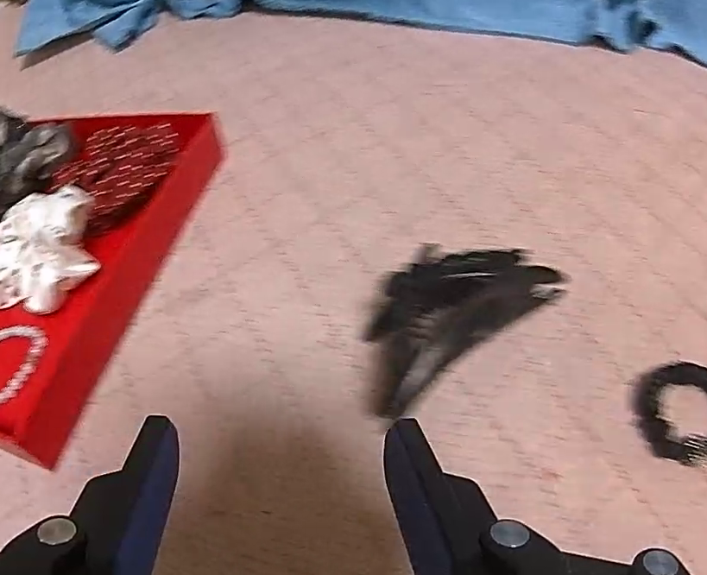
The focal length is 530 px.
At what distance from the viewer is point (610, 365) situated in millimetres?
227

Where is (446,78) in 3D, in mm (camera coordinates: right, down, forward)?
(76, -160, 384)

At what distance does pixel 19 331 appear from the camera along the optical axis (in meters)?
0.25

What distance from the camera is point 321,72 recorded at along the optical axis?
0.41 meters

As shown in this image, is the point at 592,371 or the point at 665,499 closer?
the point at 665,499

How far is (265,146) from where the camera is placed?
34.9 centimetres

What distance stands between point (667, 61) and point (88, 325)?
0.50 m

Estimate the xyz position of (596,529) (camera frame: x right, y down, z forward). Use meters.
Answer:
(0.100, 0.094, 0.180)

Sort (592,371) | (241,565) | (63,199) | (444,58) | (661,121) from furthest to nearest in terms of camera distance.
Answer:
(444,58)
(661,121)
(63,199)
(592,371)
(241,565)

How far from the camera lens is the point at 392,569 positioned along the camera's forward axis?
0.18 metres

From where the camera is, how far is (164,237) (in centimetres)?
28.4

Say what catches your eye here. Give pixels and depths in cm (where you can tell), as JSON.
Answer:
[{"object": "small black beaded band", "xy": [691, 413]}, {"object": "dark hair clip", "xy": [449, 327], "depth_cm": 21.6}]

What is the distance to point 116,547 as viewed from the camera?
0.07 metres

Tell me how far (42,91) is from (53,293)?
1.119ft

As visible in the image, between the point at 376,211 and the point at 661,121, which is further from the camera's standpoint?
the point at 661,121

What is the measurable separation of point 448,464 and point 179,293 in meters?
0.16

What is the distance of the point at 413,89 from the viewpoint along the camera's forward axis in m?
0.38

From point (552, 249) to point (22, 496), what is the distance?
0.30 metres
